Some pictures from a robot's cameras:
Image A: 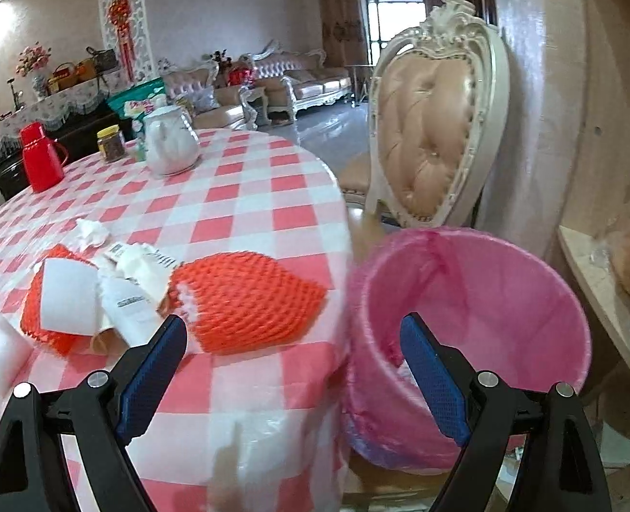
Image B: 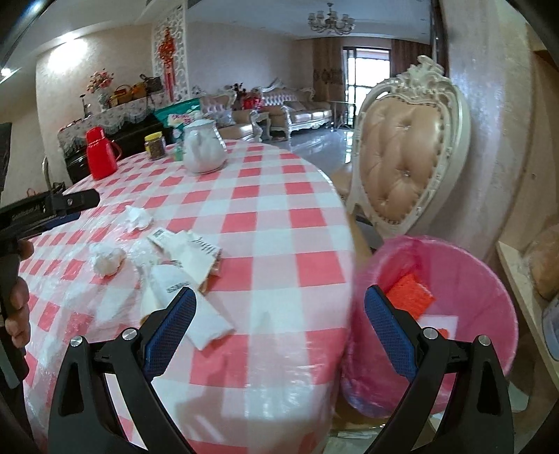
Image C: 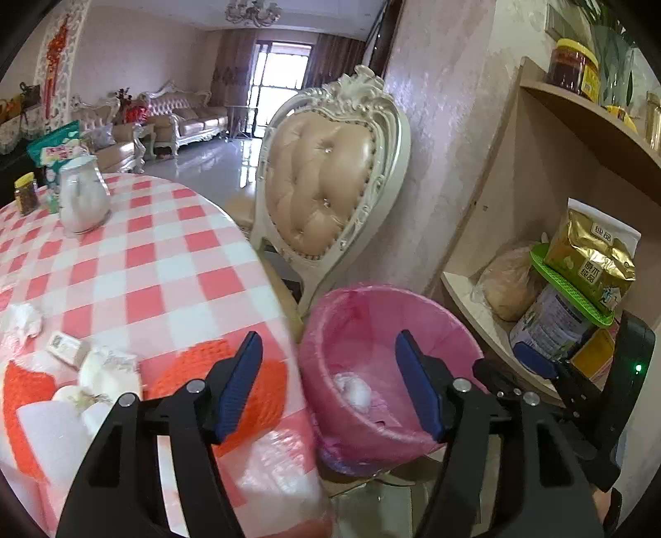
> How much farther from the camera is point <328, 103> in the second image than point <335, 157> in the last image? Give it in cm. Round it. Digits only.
419
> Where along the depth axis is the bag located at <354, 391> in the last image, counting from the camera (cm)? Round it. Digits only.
39
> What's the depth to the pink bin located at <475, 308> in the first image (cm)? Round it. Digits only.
35
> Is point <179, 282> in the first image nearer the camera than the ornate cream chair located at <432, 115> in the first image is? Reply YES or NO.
YES
